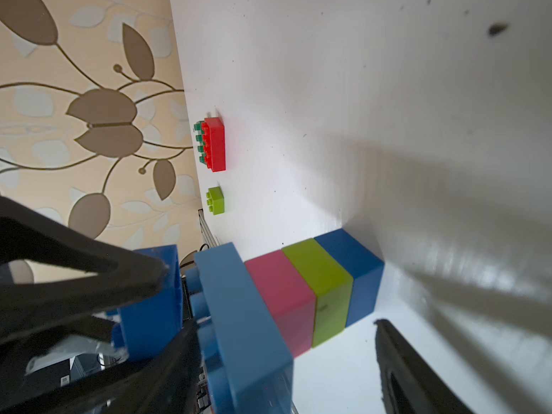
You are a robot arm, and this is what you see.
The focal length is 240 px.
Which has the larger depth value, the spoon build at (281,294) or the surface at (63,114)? the surface at (63,114)
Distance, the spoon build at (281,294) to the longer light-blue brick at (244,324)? approx. 1.8 cm
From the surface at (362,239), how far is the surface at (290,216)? approx. 6.6 cm
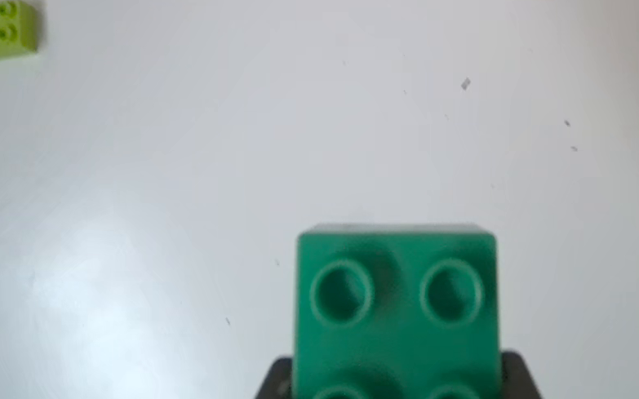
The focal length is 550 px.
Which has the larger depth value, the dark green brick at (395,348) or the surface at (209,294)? the surface at (209,294)
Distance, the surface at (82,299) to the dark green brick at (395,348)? approx. 34.3 cm
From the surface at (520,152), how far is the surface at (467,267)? approx. 32.1 cm
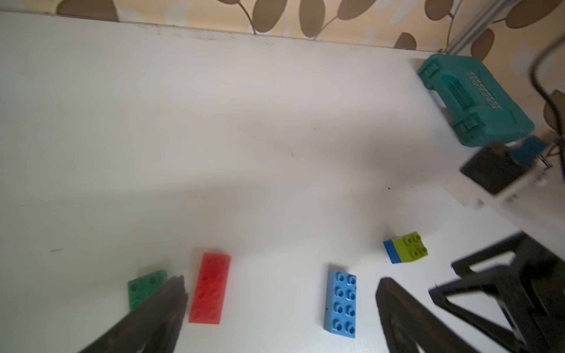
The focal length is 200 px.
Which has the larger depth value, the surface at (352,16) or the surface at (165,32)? the surface at (352,16)
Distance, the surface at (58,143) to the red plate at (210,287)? approx. 26.8 cm
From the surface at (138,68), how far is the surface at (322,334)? approx. 46.9 cm
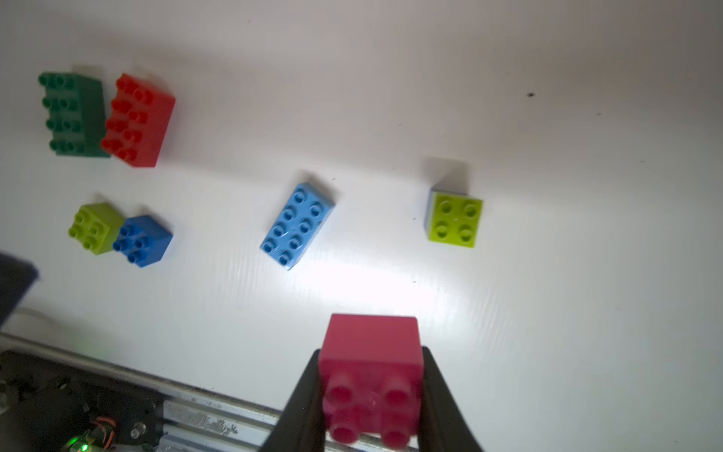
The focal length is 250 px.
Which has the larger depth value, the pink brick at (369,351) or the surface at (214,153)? the surface at (214,153)
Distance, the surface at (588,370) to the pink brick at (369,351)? approx. 25.8 cm
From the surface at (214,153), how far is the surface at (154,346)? approx. 20.2 cm
